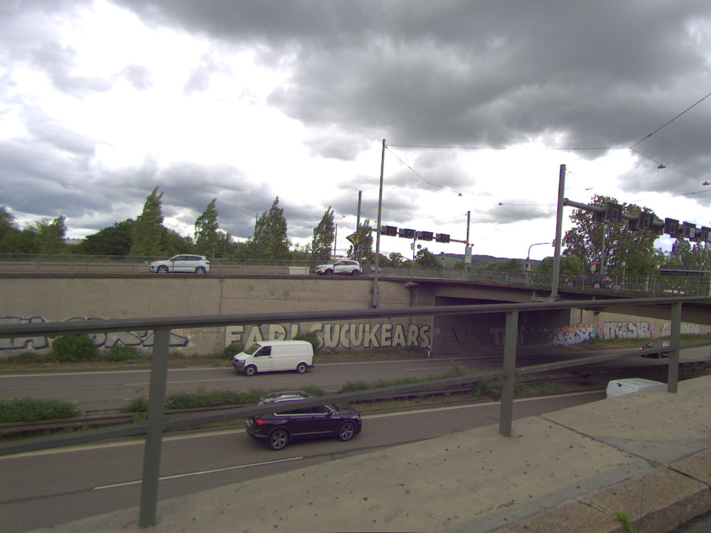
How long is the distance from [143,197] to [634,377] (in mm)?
42887

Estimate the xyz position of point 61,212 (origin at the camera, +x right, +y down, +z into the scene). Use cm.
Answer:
(-2439, -425, 3763)

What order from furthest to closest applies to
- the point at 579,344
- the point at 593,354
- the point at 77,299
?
the point at 579,344
the point at 593,354
the point at 77,299

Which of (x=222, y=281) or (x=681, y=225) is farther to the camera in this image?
(x=681, y=225)

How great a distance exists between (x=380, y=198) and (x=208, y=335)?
698 inches

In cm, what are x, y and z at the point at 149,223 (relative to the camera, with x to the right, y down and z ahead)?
(-1822, -372, 3996)

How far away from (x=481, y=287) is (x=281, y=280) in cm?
1649

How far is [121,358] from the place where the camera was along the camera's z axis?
28788mm

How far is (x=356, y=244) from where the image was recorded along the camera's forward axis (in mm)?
50394

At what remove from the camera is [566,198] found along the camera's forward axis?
28283mm

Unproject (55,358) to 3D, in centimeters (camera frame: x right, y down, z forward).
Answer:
(-1823, 537, 2759)

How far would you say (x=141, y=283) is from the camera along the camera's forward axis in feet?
100

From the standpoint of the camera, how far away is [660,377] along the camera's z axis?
31.9m

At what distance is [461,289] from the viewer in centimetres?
3807

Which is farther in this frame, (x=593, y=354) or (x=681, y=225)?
(x=593, y=354)

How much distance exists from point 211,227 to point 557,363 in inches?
1327

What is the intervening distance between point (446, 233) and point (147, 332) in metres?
44.7

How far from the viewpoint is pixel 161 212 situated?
41.3 metres

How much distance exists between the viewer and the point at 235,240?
175 ft

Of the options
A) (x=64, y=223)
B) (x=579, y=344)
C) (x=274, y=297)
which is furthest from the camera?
(x=579, y=344)

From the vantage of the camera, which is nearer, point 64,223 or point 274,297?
point 274,297

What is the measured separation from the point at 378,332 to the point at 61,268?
23.8 m

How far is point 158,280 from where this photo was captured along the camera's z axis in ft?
102
